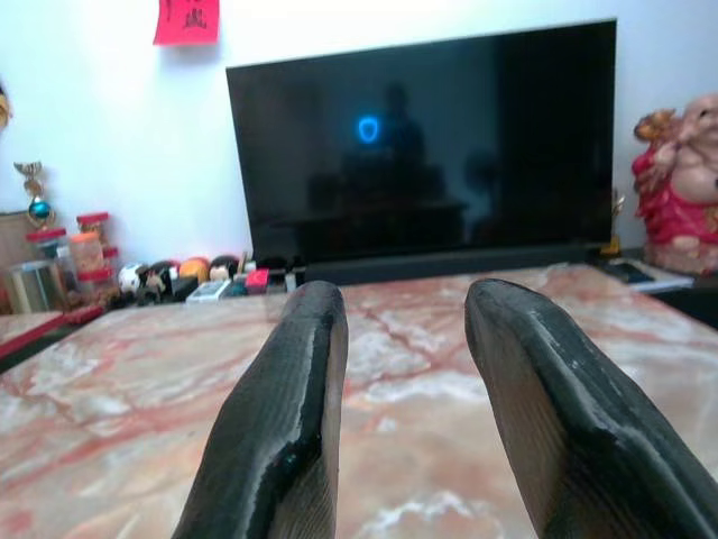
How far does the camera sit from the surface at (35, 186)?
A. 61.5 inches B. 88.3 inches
A. 61.5 inches
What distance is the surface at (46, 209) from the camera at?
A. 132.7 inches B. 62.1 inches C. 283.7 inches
B. 62.1 inches
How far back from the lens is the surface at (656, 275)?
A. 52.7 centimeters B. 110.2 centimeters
B. 110.2 centimeters
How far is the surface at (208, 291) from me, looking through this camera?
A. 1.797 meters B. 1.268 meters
B. 1.268 meters
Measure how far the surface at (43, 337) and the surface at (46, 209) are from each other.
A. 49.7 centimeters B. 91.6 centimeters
B. 91.6 centimeters
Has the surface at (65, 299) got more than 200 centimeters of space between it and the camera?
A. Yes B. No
B. No
